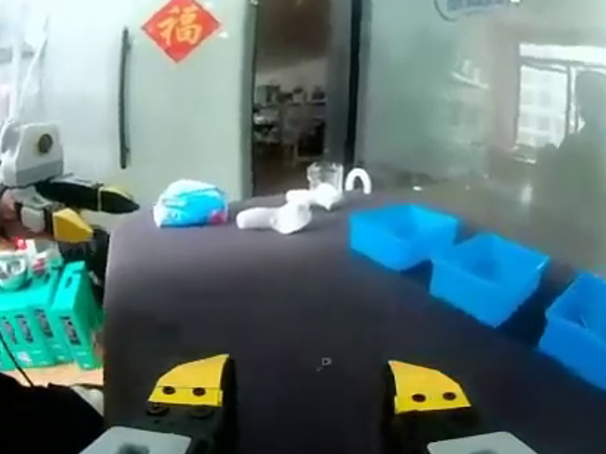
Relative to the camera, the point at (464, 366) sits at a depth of 24cm.
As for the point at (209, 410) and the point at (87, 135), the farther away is the point at (87, 135).
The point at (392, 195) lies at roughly 82cm from the camera.
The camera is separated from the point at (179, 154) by 161cm.
